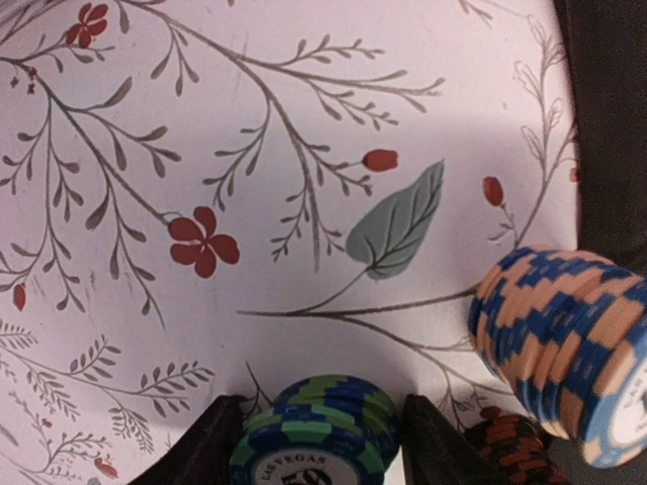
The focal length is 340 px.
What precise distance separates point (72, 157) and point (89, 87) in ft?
0.07

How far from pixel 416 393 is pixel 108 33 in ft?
0.45

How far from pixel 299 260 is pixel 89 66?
0.08 m

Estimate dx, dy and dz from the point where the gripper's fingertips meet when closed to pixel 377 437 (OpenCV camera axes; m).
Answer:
(0.014, 0.000, -0.015)

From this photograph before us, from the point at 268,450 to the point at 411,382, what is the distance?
0.148ft

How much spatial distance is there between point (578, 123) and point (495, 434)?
0.318 feet

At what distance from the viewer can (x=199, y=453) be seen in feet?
0.20

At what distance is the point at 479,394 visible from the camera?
0.303ft

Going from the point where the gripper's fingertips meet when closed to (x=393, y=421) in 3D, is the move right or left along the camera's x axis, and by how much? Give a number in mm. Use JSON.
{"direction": "right", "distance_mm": 20}

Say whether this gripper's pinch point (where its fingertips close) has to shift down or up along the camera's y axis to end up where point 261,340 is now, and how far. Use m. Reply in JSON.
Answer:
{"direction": "up", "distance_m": 0.024}

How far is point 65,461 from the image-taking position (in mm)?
106

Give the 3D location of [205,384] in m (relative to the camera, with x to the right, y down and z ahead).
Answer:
(-0.034, 0.044, 0.093)

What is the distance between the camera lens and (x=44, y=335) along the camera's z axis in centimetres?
9.2

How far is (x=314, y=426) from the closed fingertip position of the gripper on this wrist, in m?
0.03

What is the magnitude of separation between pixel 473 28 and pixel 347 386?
0.10 metres

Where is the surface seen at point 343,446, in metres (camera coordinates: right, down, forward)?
(0.005, 0.048, 0.069)

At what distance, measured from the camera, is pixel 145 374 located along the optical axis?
0.305ft

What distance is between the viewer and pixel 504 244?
0.08 meters

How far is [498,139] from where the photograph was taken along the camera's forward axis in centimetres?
7.8

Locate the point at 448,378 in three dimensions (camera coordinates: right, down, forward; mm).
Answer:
(38, 41, 91)

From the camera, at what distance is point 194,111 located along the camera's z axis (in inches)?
3.08

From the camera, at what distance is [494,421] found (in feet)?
0.30
